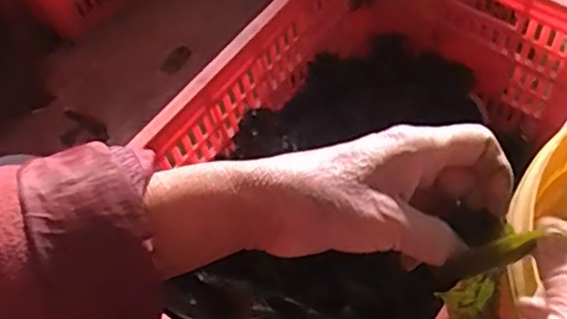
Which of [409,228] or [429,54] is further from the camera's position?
[429,54]

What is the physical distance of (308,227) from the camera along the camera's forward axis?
12.22 inches

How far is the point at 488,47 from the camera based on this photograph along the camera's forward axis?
80.1 cm

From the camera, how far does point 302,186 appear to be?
12.08 inches

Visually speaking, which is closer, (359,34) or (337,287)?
(337,287)

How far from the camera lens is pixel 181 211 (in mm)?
310

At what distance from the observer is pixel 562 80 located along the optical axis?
2.448 ft

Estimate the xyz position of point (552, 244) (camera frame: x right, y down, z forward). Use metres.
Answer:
(0.140, 0.044, 0.318)

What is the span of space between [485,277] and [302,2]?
44.5cm

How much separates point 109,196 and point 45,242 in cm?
3.5

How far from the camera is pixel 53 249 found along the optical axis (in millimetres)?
298

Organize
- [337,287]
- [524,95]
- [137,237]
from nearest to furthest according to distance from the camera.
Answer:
[137,237]
[337,287]
[524,95]

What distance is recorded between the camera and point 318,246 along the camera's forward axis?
0.326 meters

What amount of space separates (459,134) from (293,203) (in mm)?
96

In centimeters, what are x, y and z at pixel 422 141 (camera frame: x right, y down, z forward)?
(7.1, -0.9, 32.2)

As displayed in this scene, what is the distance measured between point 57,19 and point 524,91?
0.742 metres

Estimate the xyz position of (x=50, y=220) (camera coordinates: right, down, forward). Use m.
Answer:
(-0.107, 0.029, 0.305)

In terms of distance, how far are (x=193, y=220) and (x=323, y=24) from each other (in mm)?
552

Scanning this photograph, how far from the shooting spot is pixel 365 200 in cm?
30.9

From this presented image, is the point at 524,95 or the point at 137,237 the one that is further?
the point at 524,95

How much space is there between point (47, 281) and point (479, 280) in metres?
0.264

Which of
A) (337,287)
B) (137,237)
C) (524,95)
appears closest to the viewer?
(137,237)

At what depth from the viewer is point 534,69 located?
2.519 feet
